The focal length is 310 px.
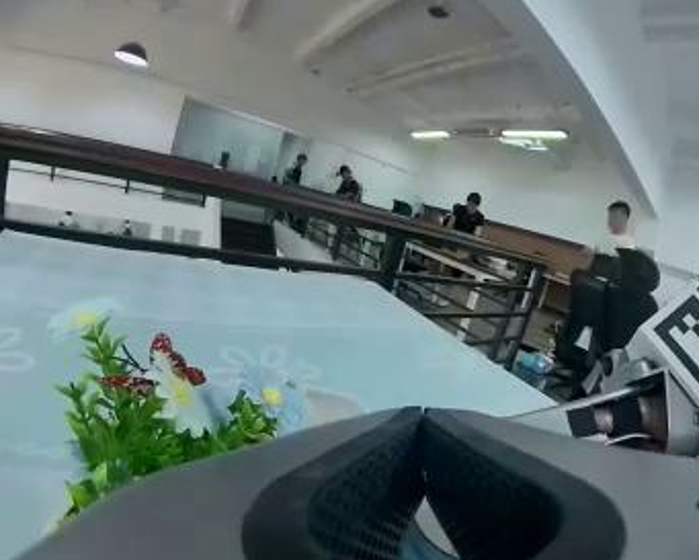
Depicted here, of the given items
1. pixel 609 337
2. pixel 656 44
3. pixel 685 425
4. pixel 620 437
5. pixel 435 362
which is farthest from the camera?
pixel 656 44

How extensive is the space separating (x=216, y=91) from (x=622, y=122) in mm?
6445

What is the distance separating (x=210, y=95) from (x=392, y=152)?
149.88 inches

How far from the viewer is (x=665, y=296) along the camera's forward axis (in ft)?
10.513

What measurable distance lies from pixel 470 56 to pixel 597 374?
421.3 cm

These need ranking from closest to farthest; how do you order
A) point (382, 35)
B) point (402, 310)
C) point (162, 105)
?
point (402, 310), point (382, 35), point (162, 105)

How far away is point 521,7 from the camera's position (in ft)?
3.294

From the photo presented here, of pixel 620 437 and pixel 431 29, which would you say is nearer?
pixel 620 437

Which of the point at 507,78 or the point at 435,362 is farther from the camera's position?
the point at 507,78

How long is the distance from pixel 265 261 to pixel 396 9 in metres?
3.995

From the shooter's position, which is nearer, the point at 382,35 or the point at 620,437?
the point at 620,437

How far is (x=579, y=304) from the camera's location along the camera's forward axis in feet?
5.914

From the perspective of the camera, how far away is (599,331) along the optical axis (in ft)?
4.115

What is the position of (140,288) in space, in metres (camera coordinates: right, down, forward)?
(-0.404, 0.020, 0.571)

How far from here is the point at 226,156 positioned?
586.7cm

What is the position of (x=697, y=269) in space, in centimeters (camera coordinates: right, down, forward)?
(500.8, -5.4, 276.1)

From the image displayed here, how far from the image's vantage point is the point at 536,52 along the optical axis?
128.5cm

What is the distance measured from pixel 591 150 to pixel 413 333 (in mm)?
5612

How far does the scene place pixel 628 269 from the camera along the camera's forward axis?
982 mm

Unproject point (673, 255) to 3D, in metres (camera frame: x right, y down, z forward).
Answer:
(4.808, -0.298, 3.077)

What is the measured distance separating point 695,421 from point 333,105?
7.140 meters

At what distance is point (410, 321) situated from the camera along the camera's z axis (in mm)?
776

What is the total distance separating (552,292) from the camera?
198.75 inches
